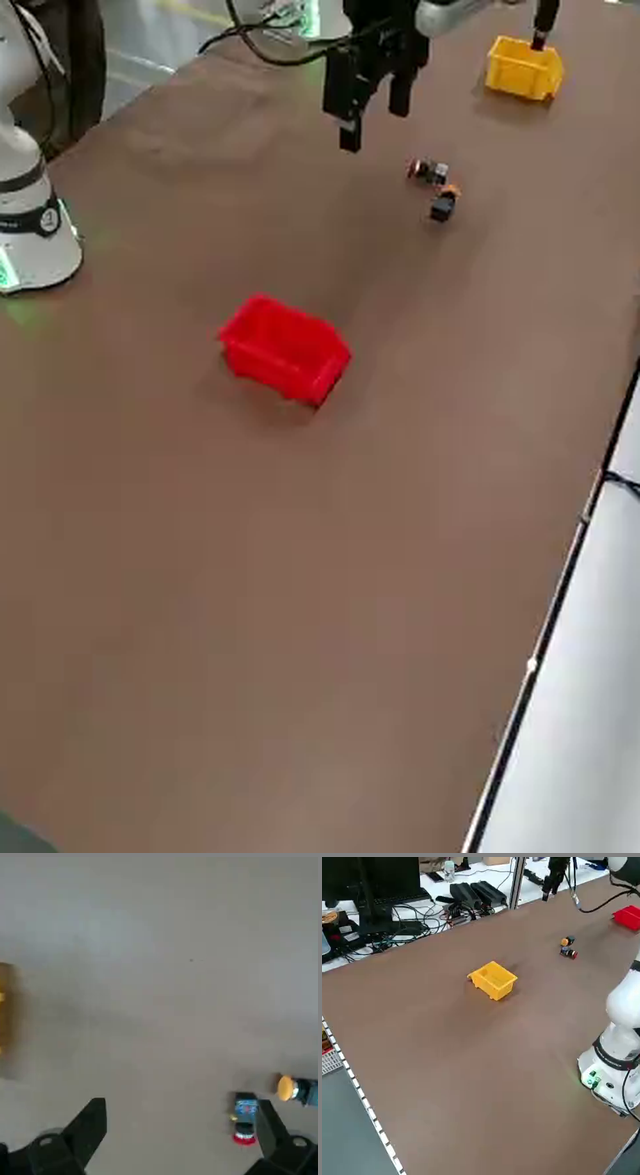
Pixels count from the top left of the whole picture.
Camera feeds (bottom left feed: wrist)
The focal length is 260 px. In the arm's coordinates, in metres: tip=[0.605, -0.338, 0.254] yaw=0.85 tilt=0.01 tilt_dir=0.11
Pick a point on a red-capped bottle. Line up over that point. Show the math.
Red-capped bottle: at (244, 1119)
Spot straight below the gripper: (192, 1029)
Error right in the picture: about 0.081 m
Error up in the picture: about -0.142 m
Picture right, in the arm's axes = (cos(yaw), sin(yaw)) = (cos(0.85), sin(0.85)) = (0.660, 0.751)
Picture up, in the arm's axes = (-sin(yaw), cos(yaw)) = (-0.751, 0.660)
Move = error right * picture right + error up * picture up = 0.081 * (0.660, 0.751) + (-0.142) * (-0.751, 0.660) = (0.160, -0.033) m
Target = tip + move = (0.605, -0.338) + (0.160, -0.033) = (0.765, -0.371) m
Length of the move = sqrt(0.160^2 + (-0.033)^2) = 0.163 m
Lined up already (within 0.02 m)? 0.163 >= 0.02, so no
